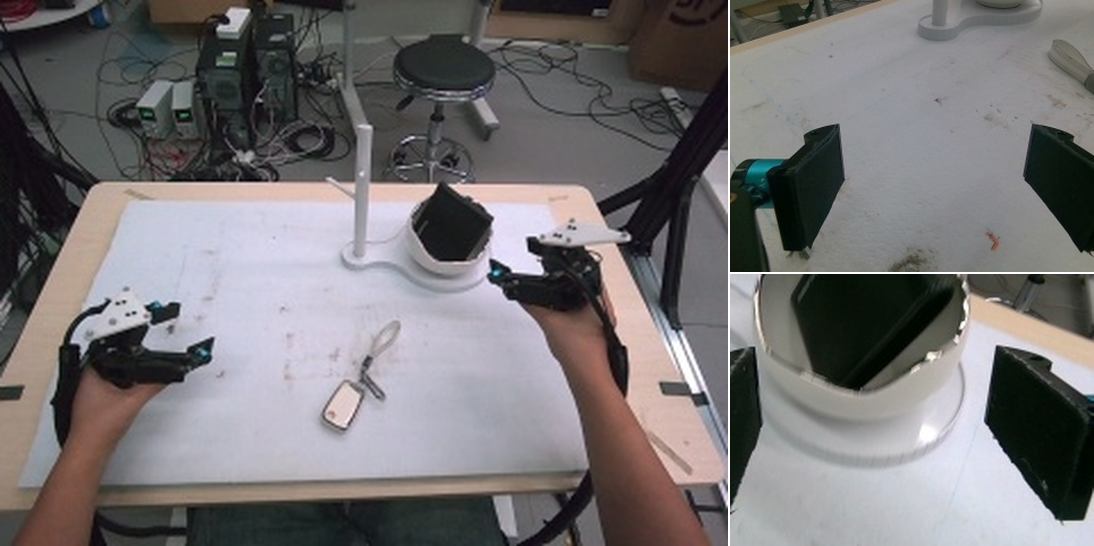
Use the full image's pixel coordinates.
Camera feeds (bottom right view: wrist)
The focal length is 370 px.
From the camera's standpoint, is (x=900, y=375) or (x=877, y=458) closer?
(x=900, y=375)

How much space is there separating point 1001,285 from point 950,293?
1.654 metres

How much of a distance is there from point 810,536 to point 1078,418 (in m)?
0.171

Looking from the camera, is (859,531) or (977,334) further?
(977,334)

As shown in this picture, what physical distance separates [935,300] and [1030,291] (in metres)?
1.071

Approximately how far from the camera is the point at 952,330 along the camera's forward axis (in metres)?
0.214

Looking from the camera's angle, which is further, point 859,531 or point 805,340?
point 805,340

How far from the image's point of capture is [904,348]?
0.641 feet

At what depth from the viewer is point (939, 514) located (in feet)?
0.796

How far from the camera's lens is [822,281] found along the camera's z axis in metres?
0.226

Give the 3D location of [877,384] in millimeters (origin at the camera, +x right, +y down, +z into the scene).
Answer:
(-20, -14, 208)

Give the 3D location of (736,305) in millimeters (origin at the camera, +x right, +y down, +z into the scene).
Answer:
(-151, -90, 292)

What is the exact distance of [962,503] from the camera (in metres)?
0.253

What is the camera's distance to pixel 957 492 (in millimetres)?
256

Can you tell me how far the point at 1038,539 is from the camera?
0.825ft

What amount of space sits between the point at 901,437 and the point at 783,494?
87 mm

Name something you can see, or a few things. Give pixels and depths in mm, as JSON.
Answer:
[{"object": "bowl", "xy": [868, 399], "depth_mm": 200}, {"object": "case", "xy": [868, 298], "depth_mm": 194}]

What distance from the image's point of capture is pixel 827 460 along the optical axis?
0.241 m
